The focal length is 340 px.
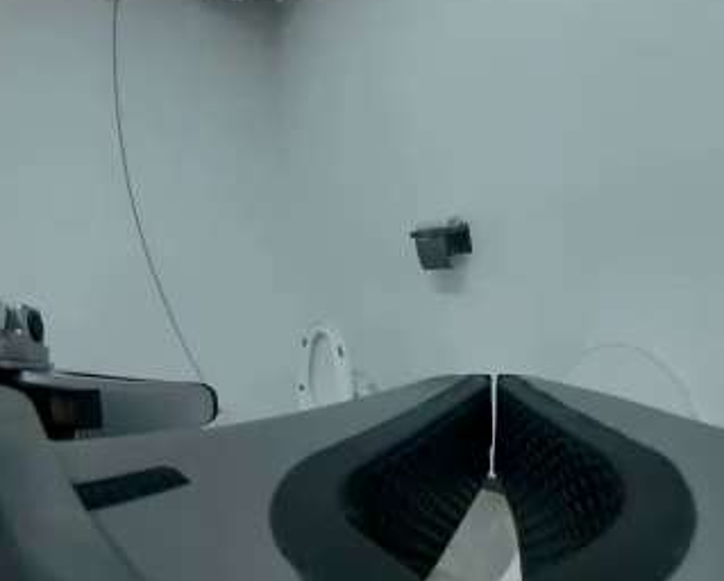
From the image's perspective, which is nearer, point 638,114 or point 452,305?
point 638,114

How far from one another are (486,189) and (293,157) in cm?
120.5

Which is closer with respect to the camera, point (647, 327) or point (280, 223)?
point (647, 327)

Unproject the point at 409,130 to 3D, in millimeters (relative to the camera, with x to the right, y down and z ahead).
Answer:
(145, -567, 1146)

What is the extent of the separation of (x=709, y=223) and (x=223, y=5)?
2436 mm

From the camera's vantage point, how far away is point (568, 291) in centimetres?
84.6

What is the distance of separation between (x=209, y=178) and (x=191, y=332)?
0.727 m

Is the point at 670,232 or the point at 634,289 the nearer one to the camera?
the point at 670,232

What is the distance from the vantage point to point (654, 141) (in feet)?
1.795

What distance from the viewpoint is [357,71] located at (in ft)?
4.240

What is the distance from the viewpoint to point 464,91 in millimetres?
926

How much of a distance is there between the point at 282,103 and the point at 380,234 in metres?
1.055

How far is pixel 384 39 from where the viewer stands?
1.138 m

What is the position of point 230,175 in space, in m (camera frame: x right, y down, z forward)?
(-0.691, -0.546, 1.756)

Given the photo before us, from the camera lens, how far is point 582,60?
61.7 centimetres

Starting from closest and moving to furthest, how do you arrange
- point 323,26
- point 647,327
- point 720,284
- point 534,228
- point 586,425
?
1. point 586,425
2. point 720,284
3. point 647,327
4. point 534,228
5. point 323,26

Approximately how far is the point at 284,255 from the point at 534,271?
137.7cm

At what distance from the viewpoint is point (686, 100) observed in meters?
0.455

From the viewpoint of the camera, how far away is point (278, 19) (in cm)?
175.2

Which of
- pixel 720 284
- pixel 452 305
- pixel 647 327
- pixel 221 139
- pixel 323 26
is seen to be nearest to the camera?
pixel 720 284

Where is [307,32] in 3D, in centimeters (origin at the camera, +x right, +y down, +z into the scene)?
(-37.5, -127.5, 153.4)

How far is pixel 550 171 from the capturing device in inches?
30.91

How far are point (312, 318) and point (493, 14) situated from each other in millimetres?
1715
